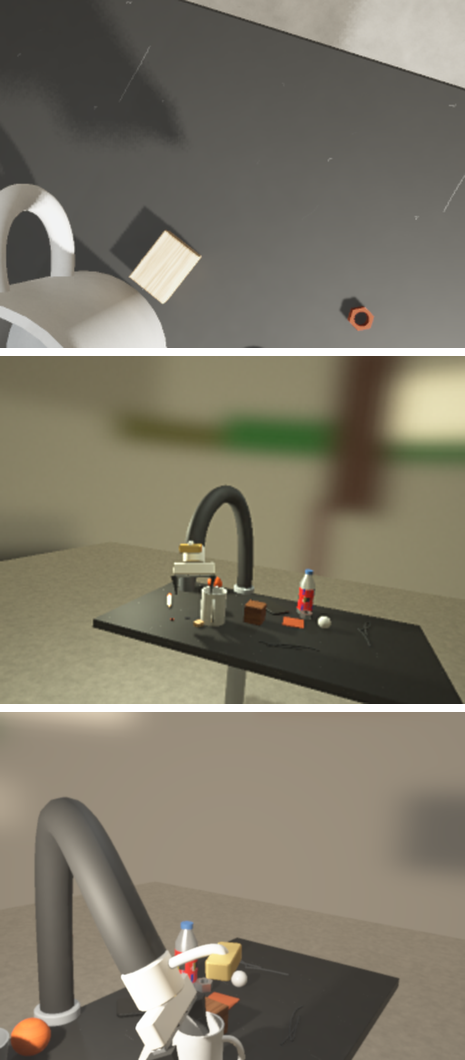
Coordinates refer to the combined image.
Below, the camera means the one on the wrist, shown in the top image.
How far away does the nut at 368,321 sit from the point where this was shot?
About 224 millimeters.
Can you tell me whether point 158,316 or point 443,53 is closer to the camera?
Point 158,316 is the nearer one.
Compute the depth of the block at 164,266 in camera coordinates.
I'd say 220 millimeters.
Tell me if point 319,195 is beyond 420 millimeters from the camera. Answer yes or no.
No
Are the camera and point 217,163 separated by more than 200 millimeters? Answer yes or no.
Yes
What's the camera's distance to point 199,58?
Approximately 245 millimeters.
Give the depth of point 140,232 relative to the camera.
The camera is 235 millimeters from point 140,232.
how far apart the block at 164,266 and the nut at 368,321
I'd say 96 millimeters.
